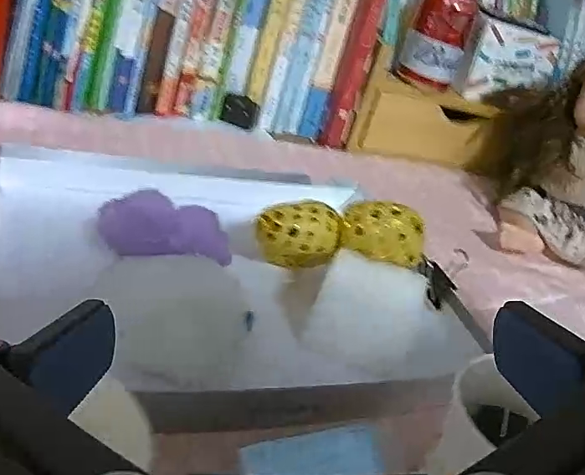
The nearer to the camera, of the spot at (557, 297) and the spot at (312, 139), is the spot at (557, 297).
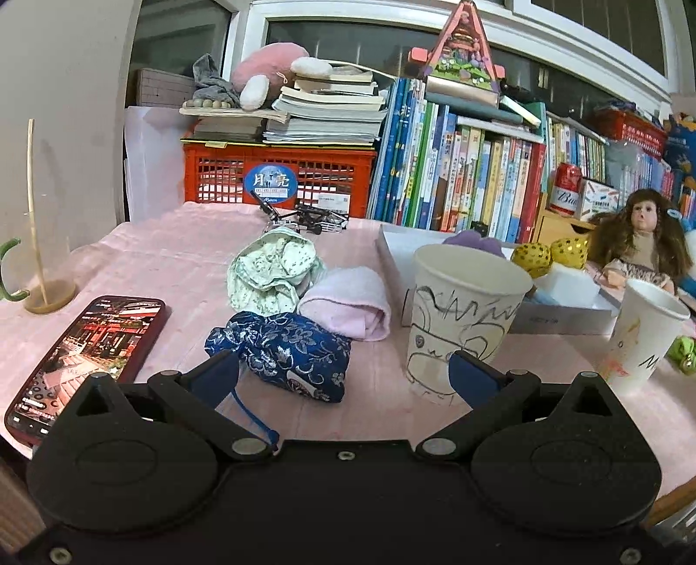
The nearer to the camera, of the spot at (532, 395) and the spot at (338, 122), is the spot at (532, 395).
